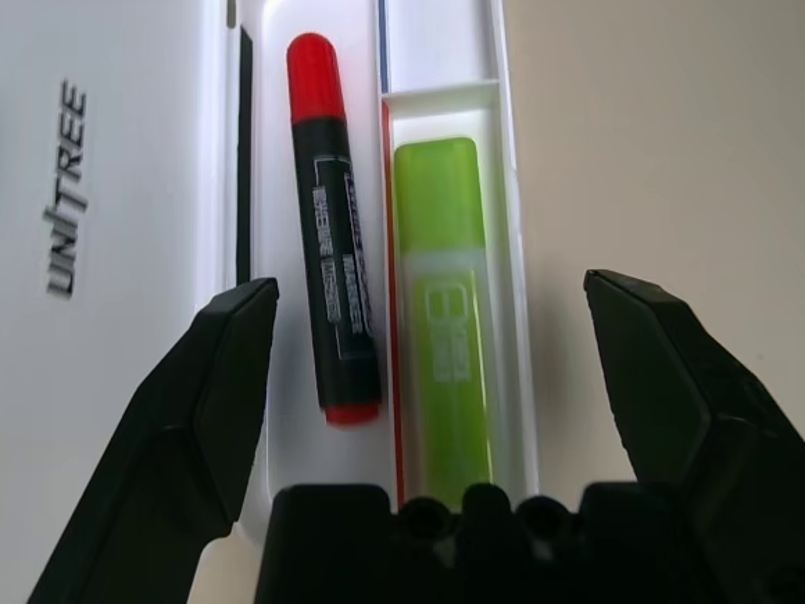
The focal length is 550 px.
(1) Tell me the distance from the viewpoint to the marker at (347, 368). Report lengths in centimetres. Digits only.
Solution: 15.4
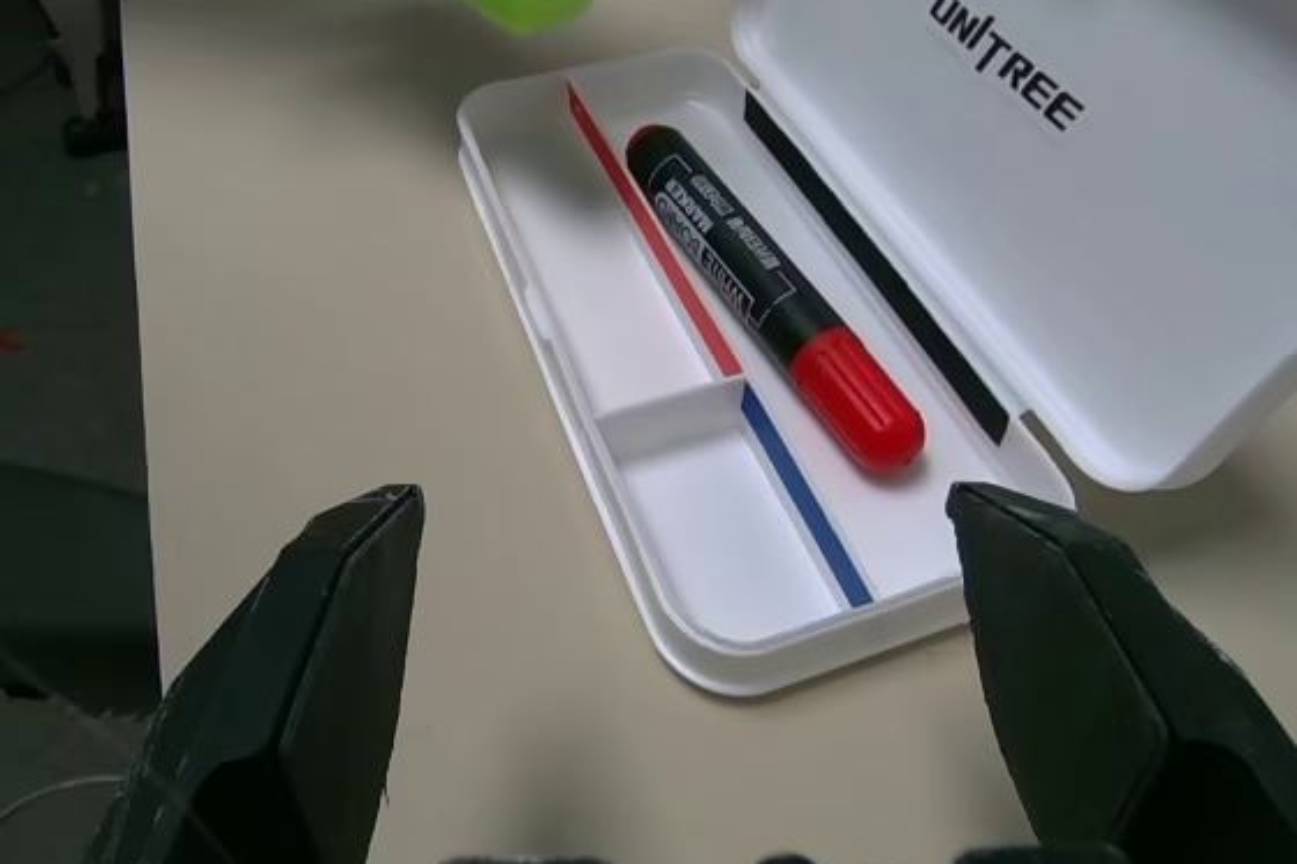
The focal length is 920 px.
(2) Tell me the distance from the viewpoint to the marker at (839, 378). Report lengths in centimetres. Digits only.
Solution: 19.6
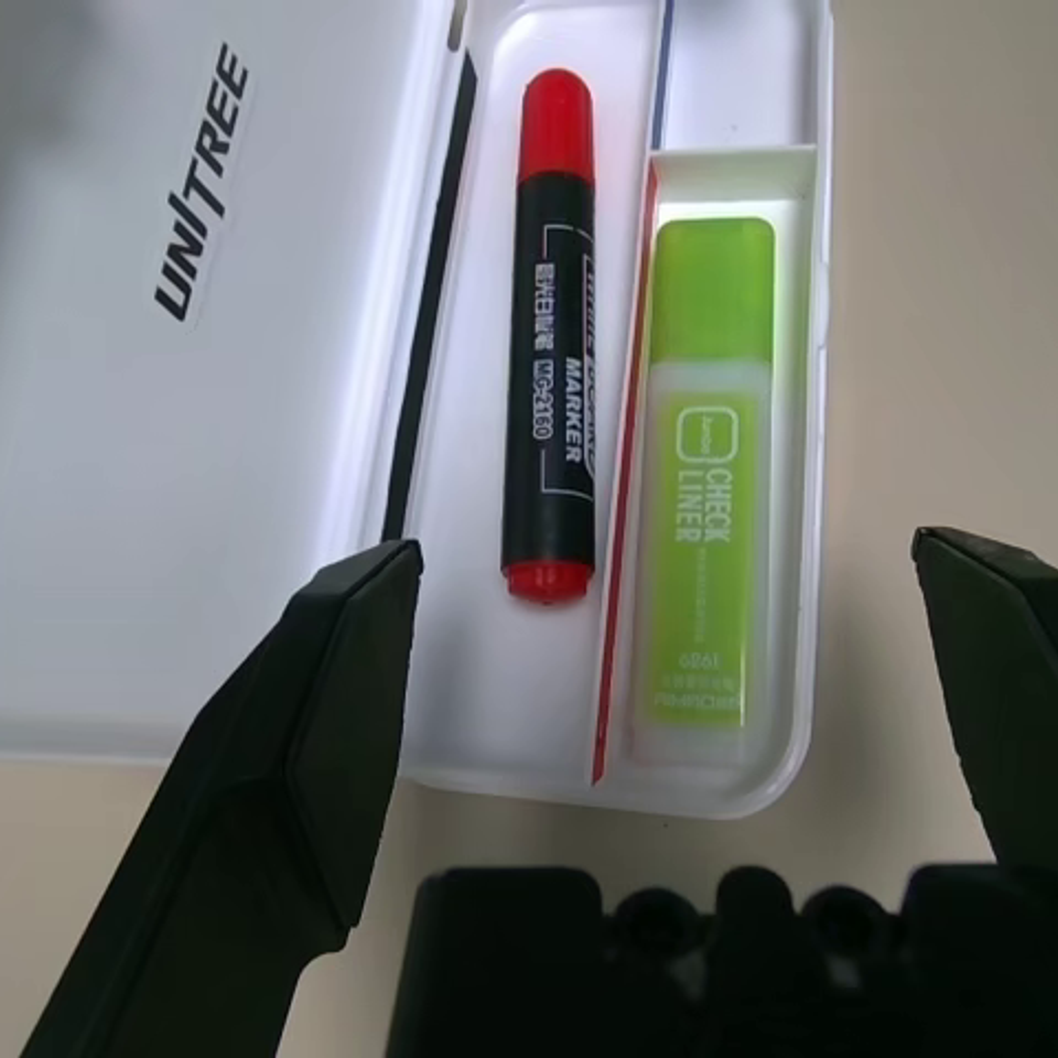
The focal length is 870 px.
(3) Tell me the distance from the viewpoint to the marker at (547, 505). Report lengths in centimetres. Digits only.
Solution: 16.7
